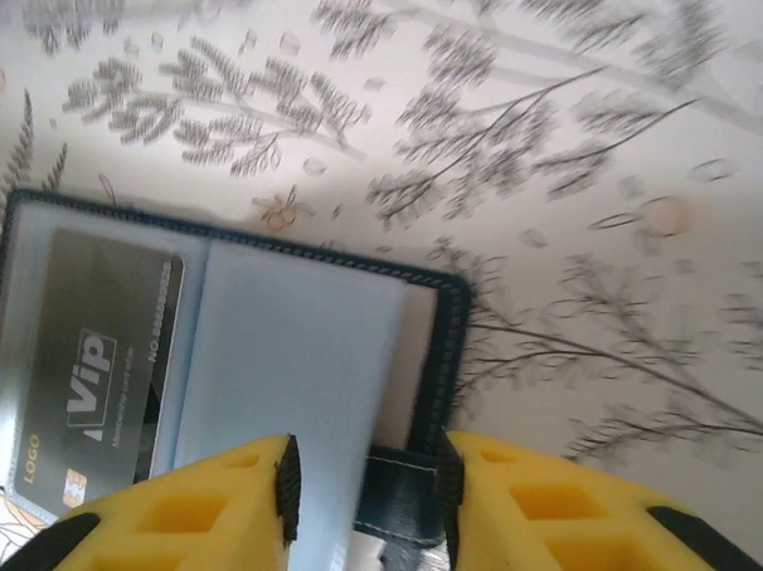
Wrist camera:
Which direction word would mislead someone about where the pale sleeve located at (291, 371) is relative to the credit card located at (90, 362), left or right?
left

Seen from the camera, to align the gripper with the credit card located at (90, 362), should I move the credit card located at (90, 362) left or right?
right

